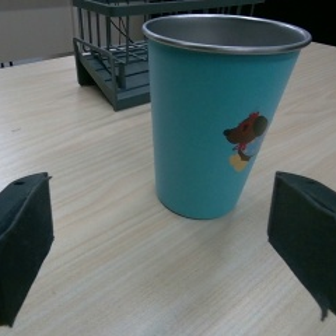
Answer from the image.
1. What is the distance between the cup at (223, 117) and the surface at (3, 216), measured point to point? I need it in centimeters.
11.5 cm.
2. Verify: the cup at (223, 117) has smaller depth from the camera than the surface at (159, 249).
Yep.
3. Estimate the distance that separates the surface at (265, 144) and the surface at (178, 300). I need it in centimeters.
18.7 cm.
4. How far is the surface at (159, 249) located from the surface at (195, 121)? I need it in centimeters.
8.1 cm.
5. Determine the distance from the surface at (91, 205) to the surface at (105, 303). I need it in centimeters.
7.5 cm.
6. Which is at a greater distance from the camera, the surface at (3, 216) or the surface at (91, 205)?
The surface at (91, 205).
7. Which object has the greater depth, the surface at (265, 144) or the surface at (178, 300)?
The surface at (265, 144).
